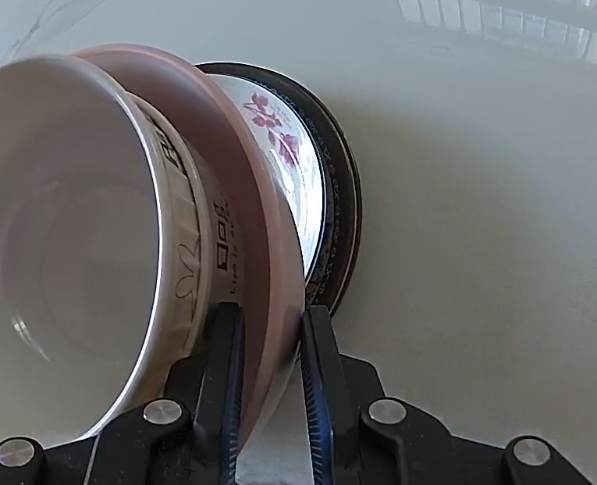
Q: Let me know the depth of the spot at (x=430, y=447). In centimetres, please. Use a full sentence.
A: Looking through the camera, the spot at (x=430, y=447) is about 7.3 centimetres away.
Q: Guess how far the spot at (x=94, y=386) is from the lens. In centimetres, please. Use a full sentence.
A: The camera sees the spot at (x=94, y=386) at a depth of 14.8 centimetres.
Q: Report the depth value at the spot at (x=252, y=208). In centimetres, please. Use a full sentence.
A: The distance between the lens and the spot at (x=252, y=208) is 12.6 centimetres.
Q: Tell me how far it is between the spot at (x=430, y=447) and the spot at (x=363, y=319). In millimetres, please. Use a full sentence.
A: Taking depth into account, the spot at (x=430, y=447) and the spot at (x=363, y=319) are 158 millimetres apart.
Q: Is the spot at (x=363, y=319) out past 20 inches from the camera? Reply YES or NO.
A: NO
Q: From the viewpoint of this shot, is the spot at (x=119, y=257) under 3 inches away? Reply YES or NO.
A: NO
